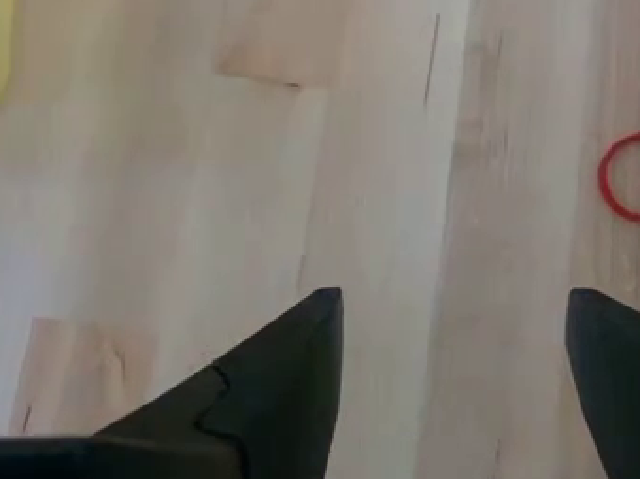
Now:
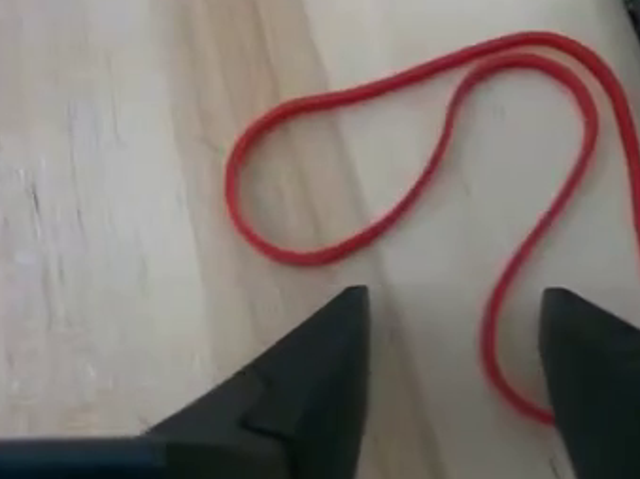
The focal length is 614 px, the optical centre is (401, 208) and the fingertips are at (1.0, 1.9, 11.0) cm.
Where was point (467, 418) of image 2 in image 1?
out of view
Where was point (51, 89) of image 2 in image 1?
[526, 82]
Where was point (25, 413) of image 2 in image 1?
[478, 236]
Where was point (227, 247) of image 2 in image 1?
[592, 195]
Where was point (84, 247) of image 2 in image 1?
[523, 170]
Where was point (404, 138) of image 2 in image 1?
out of view
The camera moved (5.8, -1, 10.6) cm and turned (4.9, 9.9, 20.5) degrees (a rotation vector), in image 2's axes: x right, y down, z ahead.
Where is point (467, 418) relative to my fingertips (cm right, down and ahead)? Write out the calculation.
Same point in image 1: out of view, so can't triangulate
Depth: about 10.6 cm
Right of the camera = (x - centre x) * depth / focal length = (467 - 401) * 10.6 / 614 = 1.1 cm
Down from the camera = (y - centre y) * depth / focal length = (418 - 208) * 10.6 / 614 = 3.6 cm
Offset = (right, down, depth) - fingertips = (1.1, 3.6, 10.6) - (1.0, 1.9, 11.0) = (0.1, 1.7, -0.4) cm
Is that point where the fingertips would close? maybe
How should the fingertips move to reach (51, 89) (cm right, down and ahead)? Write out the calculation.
Same point in image 1: (526, 82)
Lens distortion: small
Without the rotation = (526, 82) rotated by (-4.9, -9.9, -20.5) degrees = (378, 120)
Parallax in x = 378 - 51 = 327 px
Pixels from centre = 378 - 401 = -23 px
Depth = (focal length * move right - pixels from centre * move ahead) / parallax = (614 * 5.8 - (-23) * 10.6) / 327 = (3561.2 - (-243.8)) / 327 = 3805 / 327 = 11.6 cm
Right of the camera = (x - centre x) * depth / focal length = (51 - 401) * 11.6 / 614 = -6.6 cm
Down from the camera = (y - centre y) * depth / focal length = (89 - 208) * 11.6 / 614 = -2.2 cm
Offset = (right, down, depth) - fingertips = (-6.6, -2.2, 11.6) - (1.0, 1.9, 11.0) = (-7.6, -4.1, 0.6) cm
Is that point where the fingertips would close? no
